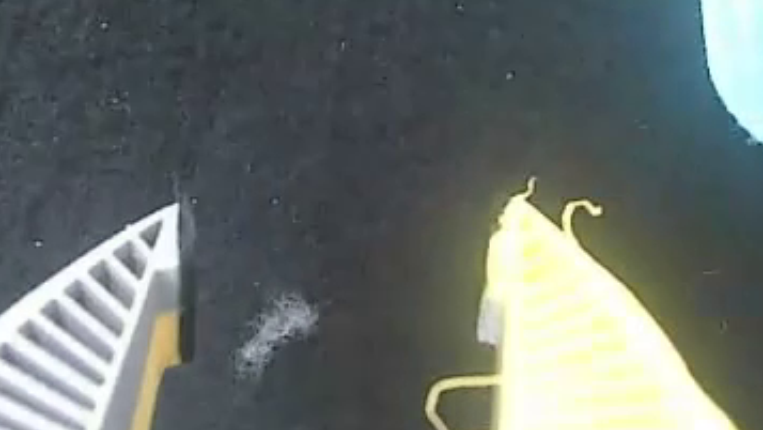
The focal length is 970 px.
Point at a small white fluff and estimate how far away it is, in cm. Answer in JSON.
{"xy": [291, 319], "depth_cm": 19.1}
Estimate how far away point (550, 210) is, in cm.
20.2
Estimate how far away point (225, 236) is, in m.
0.196
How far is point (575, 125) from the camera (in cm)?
21.1
